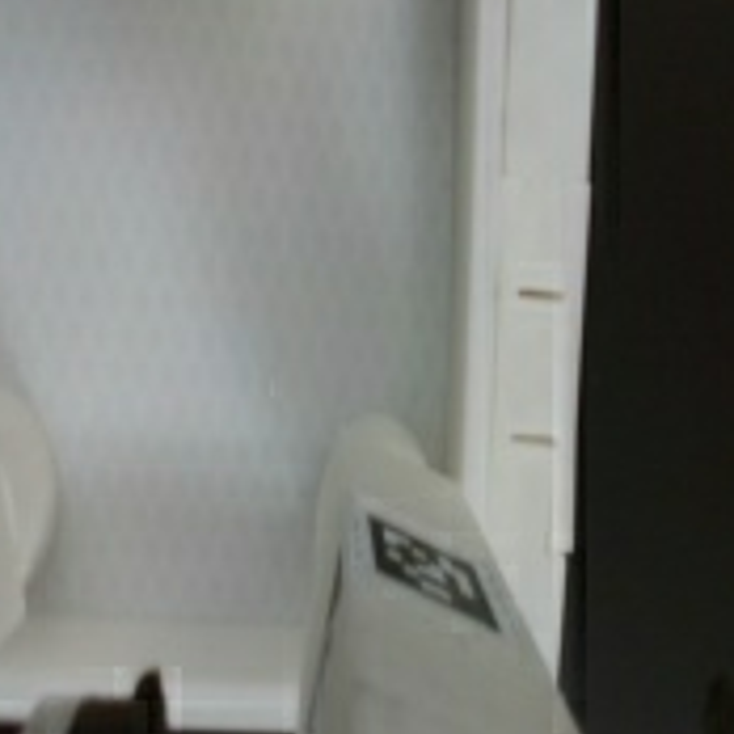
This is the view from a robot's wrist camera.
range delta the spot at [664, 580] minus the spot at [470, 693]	114 mm
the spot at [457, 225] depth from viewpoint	174 mm
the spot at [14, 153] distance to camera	175 mm
